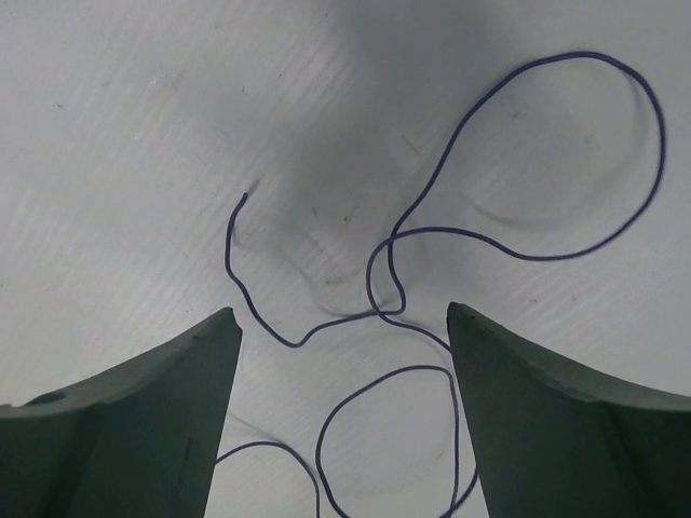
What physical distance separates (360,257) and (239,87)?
77 millimetres

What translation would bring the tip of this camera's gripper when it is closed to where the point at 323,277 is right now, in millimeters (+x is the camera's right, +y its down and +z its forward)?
(-9, -12, 28)

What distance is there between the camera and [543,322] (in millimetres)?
181

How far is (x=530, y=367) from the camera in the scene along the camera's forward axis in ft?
0.29

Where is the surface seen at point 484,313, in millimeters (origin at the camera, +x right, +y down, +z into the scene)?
(59, 21, 181)

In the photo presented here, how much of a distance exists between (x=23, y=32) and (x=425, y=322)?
182 mm

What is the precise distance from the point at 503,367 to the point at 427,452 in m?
0.14

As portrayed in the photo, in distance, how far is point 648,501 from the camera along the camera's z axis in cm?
5.6

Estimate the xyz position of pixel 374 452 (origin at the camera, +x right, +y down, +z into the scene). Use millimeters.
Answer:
(14, 99, 222)

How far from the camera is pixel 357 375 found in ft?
0.65

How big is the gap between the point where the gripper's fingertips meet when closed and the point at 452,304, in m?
0.05

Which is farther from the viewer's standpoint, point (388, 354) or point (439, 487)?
point (439, 487)

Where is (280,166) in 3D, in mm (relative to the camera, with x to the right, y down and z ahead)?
(-25, -37, 157)

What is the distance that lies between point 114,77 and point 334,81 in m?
0.08

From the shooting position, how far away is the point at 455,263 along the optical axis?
0.17 m

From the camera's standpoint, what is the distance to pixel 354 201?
0.530 ft

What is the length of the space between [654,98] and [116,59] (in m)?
0.18

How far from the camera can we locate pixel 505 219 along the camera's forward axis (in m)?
0.16

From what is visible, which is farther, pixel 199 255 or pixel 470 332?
pixel 199 255

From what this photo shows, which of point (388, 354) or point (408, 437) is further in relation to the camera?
point (408, 437)

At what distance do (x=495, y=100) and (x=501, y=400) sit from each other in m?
0.10

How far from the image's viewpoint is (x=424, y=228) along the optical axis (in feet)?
0.54

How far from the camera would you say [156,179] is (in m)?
0.16

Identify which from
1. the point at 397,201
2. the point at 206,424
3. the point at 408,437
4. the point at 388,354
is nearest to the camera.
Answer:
the point at 206,424

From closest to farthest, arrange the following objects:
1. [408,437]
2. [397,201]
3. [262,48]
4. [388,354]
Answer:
1. [262,48]
2. [397,201]
3. [388,354]
4. [408,437]

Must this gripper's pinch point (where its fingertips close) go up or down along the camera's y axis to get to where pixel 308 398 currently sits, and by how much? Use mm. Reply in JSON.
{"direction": "down", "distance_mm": 49}

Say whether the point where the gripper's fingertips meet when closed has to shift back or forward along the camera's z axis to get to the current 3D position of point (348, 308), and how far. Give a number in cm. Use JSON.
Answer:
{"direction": "forward", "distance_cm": 3.4}
